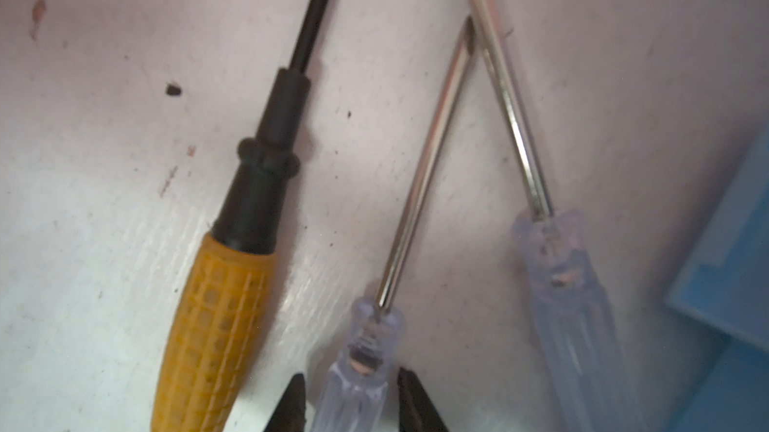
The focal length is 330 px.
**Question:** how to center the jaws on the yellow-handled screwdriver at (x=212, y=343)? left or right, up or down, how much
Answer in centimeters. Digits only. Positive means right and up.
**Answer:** -3.2, 2.4

